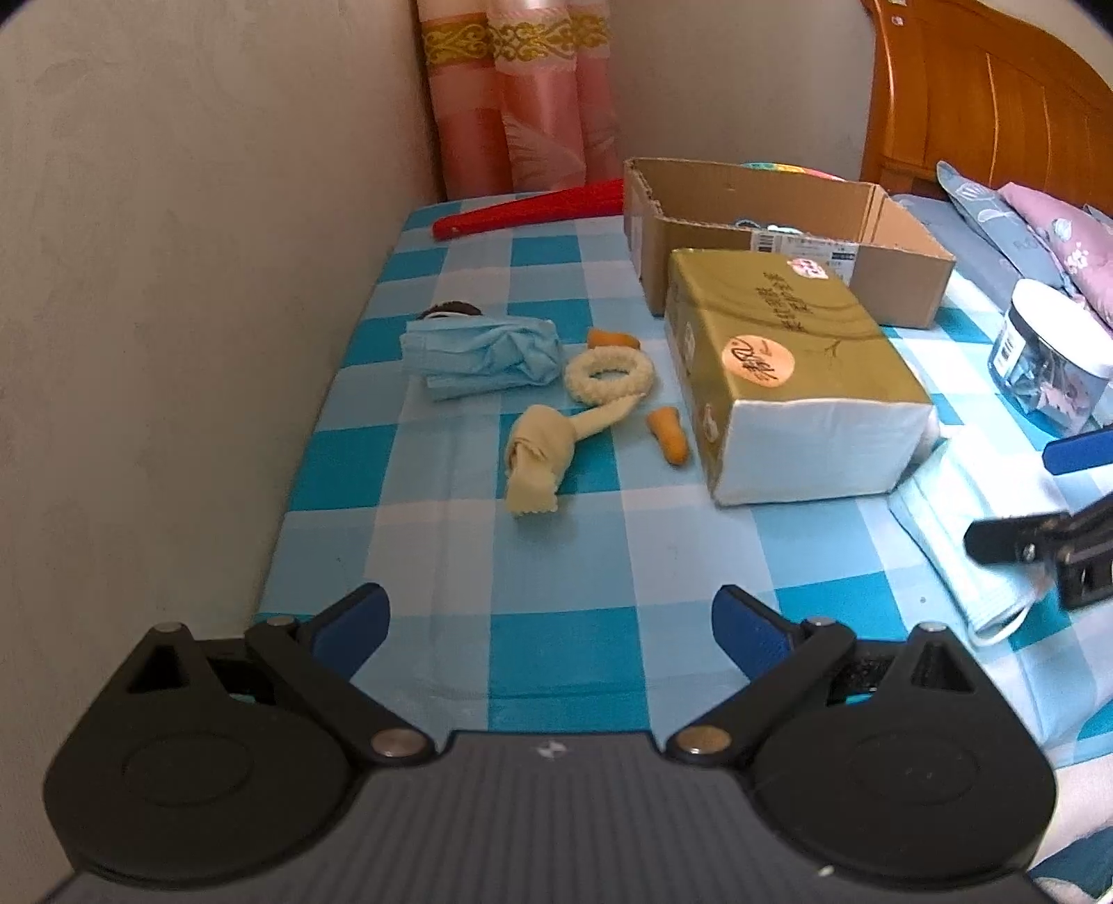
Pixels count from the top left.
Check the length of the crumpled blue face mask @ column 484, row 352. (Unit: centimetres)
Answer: 8.4cm
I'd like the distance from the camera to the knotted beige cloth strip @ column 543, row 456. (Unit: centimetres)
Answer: 21.4cm
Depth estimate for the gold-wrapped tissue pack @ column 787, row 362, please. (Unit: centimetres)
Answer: 18.8cm
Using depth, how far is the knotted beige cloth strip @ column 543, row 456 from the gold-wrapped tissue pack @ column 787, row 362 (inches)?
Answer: 4.2in
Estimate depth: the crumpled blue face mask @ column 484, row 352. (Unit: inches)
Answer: 10.5in
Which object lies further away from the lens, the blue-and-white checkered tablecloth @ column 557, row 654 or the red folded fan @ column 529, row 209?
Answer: the red folded fan
